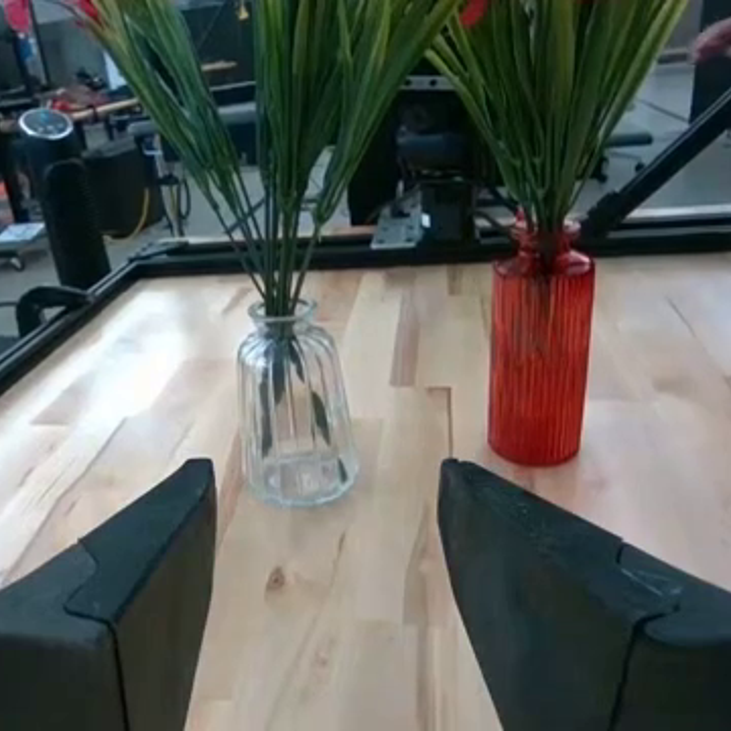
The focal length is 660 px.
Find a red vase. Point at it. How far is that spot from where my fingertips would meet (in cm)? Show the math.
Where the fingertips would meet: pixel (331, 486), depth ~ 11.0 cm
Red vase: pixel (541, 315), depth ~ 34.4 cm
Ahead = object depth - fingertip depth = 34.4 - 11.0 = 23.4 cm
Right of the fingertips ~ 13.2 cm
Down from the fingertips ~ -4.8 cm
Total distance = sqrt(ahead**2 + right**2 + down**2) = sqrt(23.4**2 + 13.2**2 + (-4.8)**2) = 27.3 cm
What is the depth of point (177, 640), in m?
0.08
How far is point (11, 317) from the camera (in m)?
3.29
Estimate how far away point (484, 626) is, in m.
0.09
